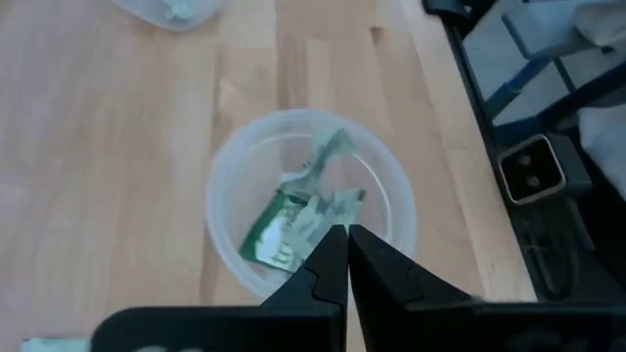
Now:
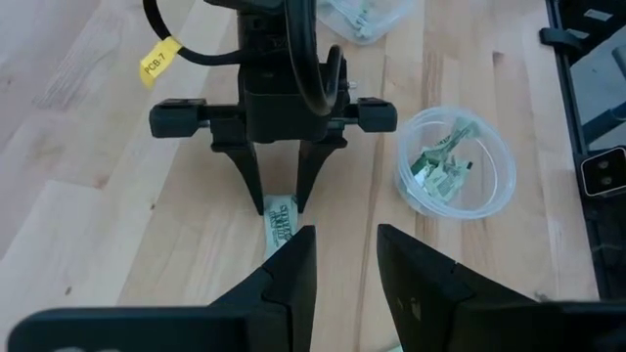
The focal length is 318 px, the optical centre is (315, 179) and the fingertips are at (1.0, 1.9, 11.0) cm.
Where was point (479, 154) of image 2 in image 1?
[368, 172]
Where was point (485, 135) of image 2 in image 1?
[361, 145]
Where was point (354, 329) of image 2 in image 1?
out of view
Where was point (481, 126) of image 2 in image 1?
[353, 133]
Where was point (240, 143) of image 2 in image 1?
out of view
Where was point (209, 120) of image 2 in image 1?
out of view
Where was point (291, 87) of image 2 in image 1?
out of view
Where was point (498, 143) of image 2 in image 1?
[380, 153]
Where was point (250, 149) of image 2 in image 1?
out of view
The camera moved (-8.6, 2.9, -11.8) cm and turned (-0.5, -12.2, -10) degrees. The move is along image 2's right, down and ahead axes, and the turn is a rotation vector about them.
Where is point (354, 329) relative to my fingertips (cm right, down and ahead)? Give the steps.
Match in image 1: out of view, so can't triangulate
Depth by eye ≈ 25.0 cm
Right of the camera = (x - centre x) × depth / focal length = (354 - 315) × 25.0 / 318 = 3.1 cm
Down from the camera = (y - centre y) × depth / focal length = (329 - 179) × 25.0 / 318 = 11.8 cm
From the fingertips = (right, down, depth) - fingertips = (3.1, 11.8, 25.0) - (1.0, 1.9, 11.0) = (2.1, 9.9, 14.0) cm
Would closing now pinch that exact spot? no
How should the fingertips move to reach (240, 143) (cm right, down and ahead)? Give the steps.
Match in image 1: out of view, so can't triangulate
Depth by eye ≈ 23.2 cm
Right of the camera = (x - centre x) × depth / focal length = (240 - 315) × 23.2 / 318 = -5.5 cm
Down from the camera = (y - centre y) × depth / focal length = (143 - 179) × 23.2 / 318 = -2.6 cm
From the fingertips = (right, down, depth) - fingertips = (-5.5, -2.6, 23.2) - (1.0, 1.9, 11.0) = (-6.5, -4.5, 12.2) cm
Would closing now pinch that exact spot? no
